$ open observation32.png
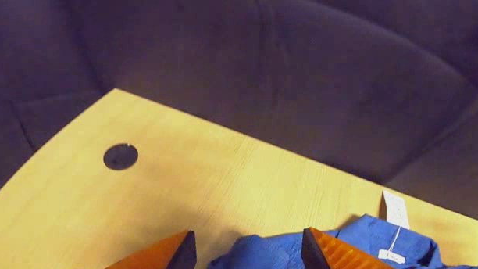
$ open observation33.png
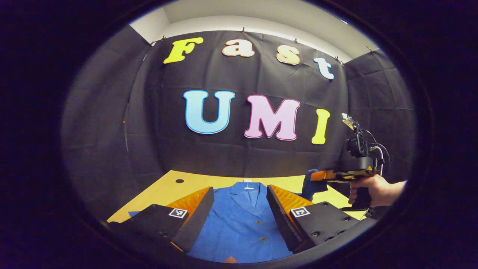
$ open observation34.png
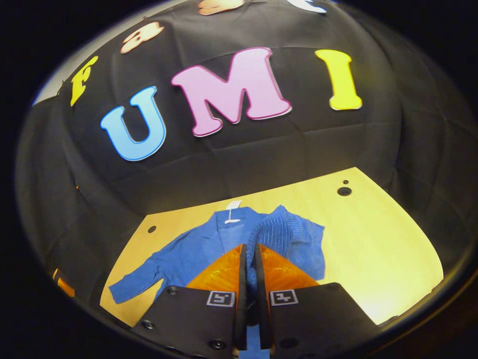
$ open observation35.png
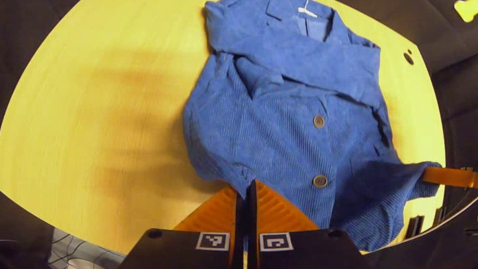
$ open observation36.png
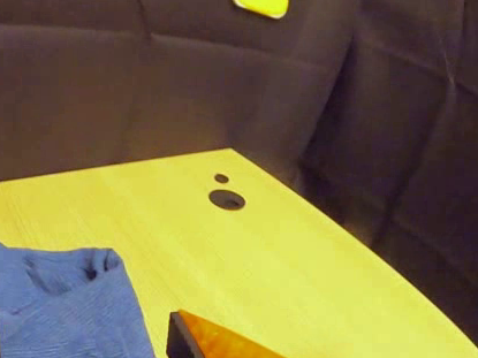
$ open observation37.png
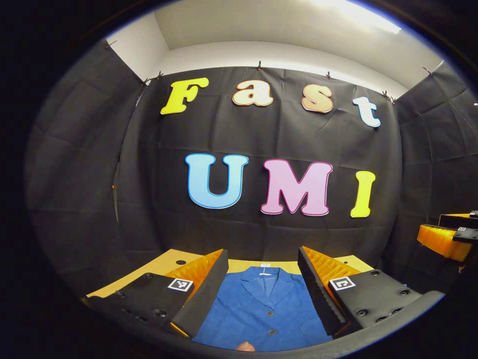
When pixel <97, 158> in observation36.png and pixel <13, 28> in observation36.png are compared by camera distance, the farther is pixel <97, 158> in observation36.png.
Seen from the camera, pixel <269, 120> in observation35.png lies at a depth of 31.9 cm.
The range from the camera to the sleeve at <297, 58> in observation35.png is 35.6 cm.
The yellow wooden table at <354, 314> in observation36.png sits 38.7 cm from the camera.
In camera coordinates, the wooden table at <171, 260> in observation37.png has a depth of 72.0 cm.
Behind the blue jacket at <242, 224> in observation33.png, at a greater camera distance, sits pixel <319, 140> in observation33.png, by 44.0 cm.
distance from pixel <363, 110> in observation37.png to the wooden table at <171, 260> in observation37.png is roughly 152.9 cm
